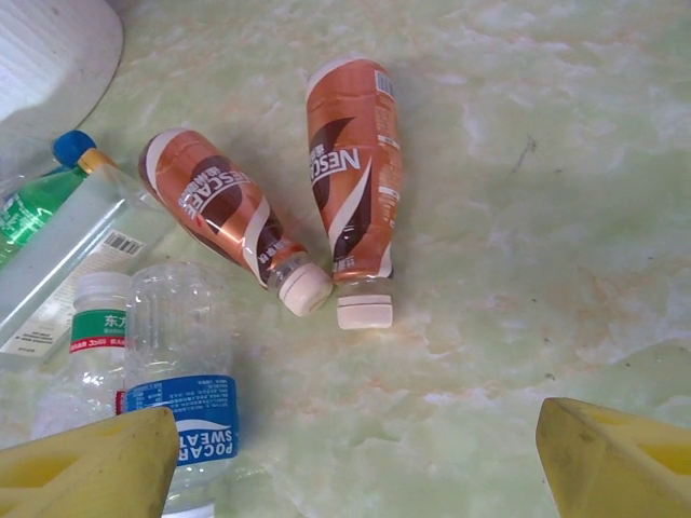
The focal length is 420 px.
0.4 m forward along the gripper axis — would that still leave it short of the orange-brown labelled bottle at (221, 207)? (Y/N)
Answer: N
How far forward must the end effector still travel before its fingertips draw level with the green bottle at (32, 205)?
Answer: 0.252 m
How far to the left or right of where the gripper is pointing is the orange-brown labelled bottle at (221, 207)?
Answer: left: 0.082 m
If the gripper were to line up with the green bottle at (32, 205), would it shift left or right?
Answer: left
